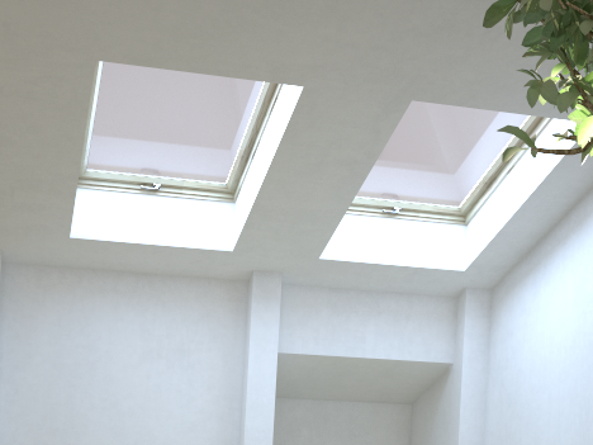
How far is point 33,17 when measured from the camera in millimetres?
5335

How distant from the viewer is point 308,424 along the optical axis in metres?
8.68

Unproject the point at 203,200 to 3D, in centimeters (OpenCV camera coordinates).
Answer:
(-61, -13, 743)

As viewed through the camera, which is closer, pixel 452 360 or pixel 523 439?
pixel 523 439

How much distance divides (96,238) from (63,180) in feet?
2.40

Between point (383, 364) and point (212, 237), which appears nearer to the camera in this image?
point (212, 237)

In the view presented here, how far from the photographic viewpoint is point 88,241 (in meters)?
7.25

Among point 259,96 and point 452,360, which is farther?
point 452,360

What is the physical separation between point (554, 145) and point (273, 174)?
1663 mm

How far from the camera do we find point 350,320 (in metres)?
7.98

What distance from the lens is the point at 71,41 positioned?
5.49 m

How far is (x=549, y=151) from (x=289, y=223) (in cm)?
530

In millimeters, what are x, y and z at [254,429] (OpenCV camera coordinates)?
(-290, 1401, 7550)

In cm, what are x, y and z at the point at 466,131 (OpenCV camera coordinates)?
(105, -55, 699)

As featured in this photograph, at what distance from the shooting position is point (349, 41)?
5565mm

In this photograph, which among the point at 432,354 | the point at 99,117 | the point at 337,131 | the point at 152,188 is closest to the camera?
the point at 337,131

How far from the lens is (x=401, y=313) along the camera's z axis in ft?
26.5

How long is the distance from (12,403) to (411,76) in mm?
3470

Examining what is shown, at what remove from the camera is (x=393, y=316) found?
807cm

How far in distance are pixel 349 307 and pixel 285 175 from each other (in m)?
1.68

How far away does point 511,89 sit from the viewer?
5.96 meters

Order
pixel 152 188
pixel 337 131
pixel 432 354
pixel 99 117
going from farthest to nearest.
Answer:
pixel 432 354 → pixel 152 188 → pixel 99 117 → pixel 337 131

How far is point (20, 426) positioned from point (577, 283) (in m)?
3.70
